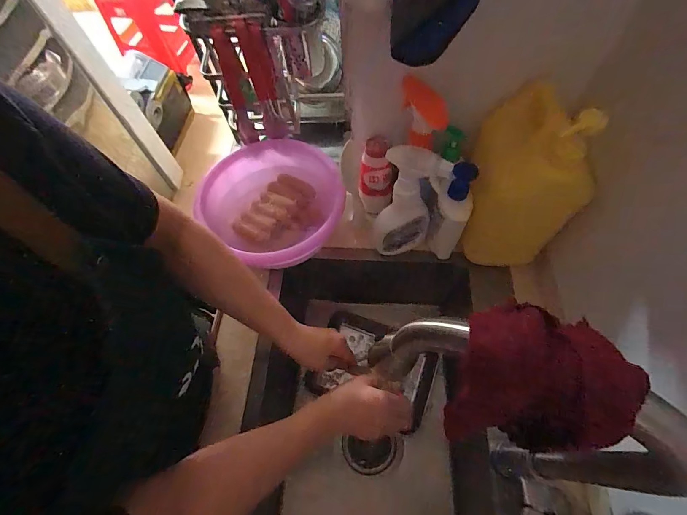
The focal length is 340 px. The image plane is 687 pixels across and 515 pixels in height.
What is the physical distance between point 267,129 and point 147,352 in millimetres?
454

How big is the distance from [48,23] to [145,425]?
4.790 feet

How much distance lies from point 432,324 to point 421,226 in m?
0.379

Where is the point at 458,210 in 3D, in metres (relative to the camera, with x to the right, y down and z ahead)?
(0.176, -0.073, 0.515)

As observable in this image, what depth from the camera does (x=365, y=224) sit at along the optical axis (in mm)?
686

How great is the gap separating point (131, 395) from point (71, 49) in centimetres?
146.5

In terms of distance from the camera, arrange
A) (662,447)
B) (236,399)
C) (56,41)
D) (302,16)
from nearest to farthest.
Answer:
(662,447), (302,16), (236,399), (56,41)

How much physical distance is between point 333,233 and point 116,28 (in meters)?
2.454

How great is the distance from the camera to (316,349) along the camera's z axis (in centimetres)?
48.9

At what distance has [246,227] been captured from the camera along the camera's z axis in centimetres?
64.1

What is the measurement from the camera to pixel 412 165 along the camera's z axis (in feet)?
1.540

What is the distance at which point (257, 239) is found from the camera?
2.052 ft

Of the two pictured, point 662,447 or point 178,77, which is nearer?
point 662,447

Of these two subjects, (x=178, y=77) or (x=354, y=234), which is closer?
(x=354, y=234)

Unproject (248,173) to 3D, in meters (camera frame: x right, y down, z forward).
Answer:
(-0.198, -0.175, 0.698)

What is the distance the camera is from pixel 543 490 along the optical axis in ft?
1.379

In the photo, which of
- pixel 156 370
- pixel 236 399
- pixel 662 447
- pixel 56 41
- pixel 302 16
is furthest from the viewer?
pixel 56 41

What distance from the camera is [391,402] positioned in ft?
1.487

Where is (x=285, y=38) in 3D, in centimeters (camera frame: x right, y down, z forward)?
(-9.1, -34.5, 52.9)

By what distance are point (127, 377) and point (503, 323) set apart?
0.403m

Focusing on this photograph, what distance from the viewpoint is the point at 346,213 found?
678 millimetres

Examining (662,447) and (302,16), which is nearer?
(662,447)

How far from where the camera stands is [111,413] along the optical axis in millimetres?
366
